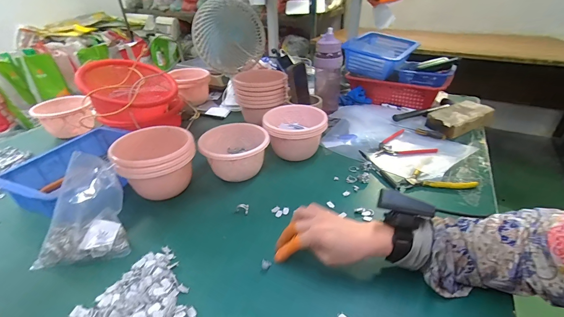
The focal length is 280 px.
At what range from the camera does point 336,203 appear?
53.8cm

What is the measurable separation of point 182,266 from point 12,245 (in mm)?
305

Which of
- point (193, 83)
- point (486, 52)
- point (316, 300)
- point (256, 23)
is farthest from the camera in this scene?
point (486, 52)

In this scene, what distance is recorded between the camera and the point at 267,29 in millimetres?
1127

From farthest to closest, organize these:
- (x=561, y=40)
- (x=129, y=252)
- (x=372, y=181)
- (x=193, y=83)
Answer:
(x=561, y=40) > (x=193, y=83) > (x=372, y=181) > (x=129, y=252)

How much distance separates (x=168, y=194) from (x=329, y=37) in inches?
22.49

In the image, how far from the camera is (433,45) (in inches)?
75.56

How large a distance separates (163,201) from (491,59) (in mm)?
1973

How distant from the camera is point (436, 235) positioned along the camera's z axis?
362 mm

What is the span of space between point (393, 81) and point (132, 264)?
33.26 inches

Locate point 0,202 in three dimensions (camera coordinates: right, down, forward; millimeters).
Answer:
(-562, 89, 552)

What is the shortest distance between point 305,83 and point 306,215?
0.482m

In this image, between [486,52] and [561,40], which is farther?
[561,40]

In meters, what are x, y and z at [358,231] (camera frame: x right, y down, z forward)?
(0.107, 0.102, 0.387)

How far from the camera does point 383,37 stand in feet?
3.420

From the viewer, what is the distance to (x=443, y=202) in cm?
54.1

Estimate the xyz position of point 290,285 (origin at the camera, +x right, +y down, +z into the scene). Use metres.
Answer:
(0.013, 0.181, 0.393)

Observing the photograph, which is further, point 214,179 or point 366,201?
point 214,179

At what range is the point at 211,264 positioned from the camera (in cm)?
43.5

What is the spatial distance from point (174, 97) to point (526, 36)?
260.2 cm

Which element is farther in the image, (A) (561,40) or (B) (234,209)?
(A) (561,40)

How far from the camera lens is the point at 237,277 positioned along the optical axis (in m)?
0.413

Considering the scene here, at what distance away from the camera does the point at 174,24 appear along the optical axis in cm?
246.3
